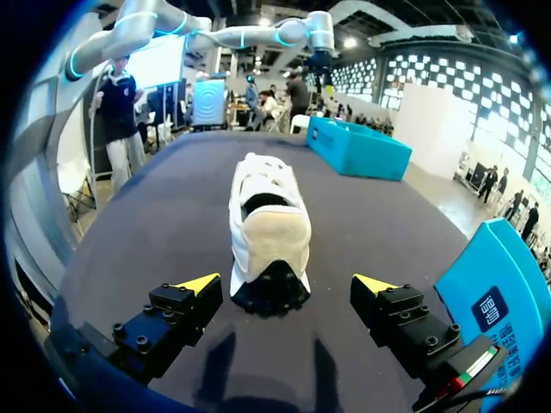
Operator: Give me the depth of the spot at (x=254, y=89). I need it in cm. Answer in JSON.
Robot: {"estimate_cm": 299.0}
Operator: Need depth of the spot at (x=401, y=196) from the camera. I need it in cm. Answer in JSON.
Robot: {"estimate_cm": 48.3}
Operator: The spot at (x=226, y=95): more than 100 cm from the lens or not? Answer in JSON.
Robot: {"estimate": true}
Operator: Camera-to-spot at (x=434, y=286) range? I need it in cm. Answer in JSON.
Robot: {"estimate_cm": 21.4}
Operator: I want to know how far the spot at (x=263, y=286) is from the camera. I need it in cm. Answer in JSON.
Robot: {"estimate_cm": 14.8}
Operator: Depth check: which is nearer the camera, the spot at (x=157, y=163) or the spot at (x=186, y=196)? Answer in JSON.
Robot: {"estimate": "spot at (x=186, y=196)"}
